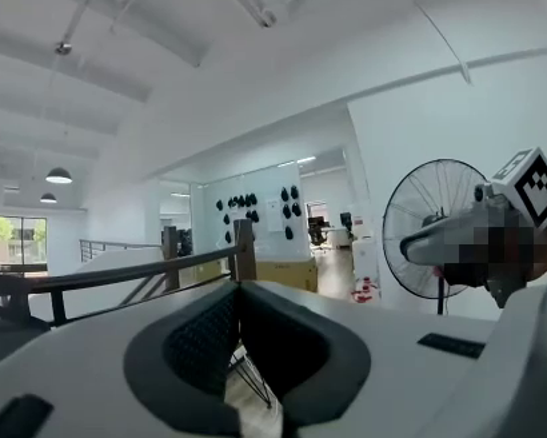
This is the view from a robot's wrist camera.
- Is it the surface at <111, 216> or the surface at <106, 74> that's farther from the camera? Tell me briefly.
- The surface at <111, 216> is the farther one.
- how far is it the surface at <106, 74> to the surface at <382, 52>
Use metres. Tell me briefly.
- It comes to 3.73 metres.
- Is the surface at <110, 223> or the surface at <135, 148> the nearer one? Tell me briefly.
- Going with the surface at <135, 148>.
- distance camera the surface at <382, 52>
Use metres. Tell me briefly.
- About 1.27 metres.
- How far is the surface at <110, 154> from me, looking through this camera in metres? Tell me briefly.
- 3.55 metres or so.
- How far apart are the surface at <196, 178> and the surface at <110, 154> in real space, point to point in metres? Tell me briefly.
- My estimate is 2.22 metres.
